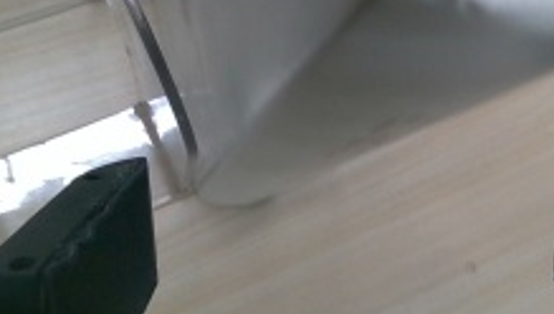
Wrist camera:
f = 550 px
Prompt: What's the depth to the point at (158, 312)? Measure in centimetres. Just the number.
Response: 24.1

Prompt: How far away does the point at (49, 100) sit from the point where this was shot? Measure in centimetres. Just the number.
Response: 24.3

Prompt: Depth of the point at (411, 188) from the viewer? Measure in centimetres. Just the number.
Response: 27.4

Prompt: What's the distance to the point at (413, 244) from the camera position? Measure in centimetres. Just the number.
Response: 27.0

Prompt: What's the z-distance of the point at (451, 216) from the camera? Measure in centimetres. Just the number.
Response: 27.6

